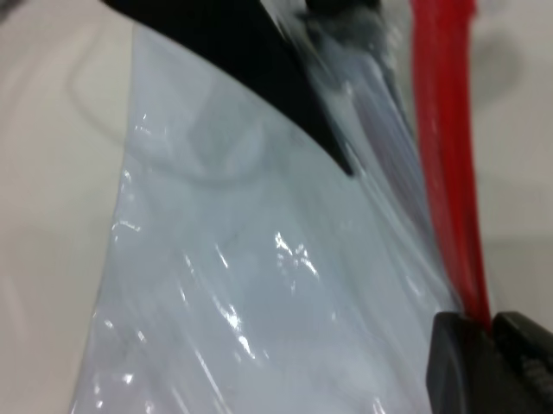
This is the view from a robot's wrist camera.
Camera distance of the surface at (141, 104)? (in m) -> About 0.299m.
Measure how much further back the surface at (16, 24) is relative to the surface at (90, 279). (in m) -> 0.044m farther.
The surface at (534, 373) is how far from the camera? (in m) -> The camera is 0.099m from the surface at (534, 373).
is the camera less than 0.2m away from the surface at (89, 137) -> no
The surface at (501, 268) vs the surface at (95, 80): is the first one nearer the camera? -> yes
Using depth, how far is the surface at (501, 268) from the surface at (16, 24)? (in m) -> ~0.312m
How far does the surface at (89, 137) sit from the surface at (141, 104)? (in m) -> They're about 0.036m apart.
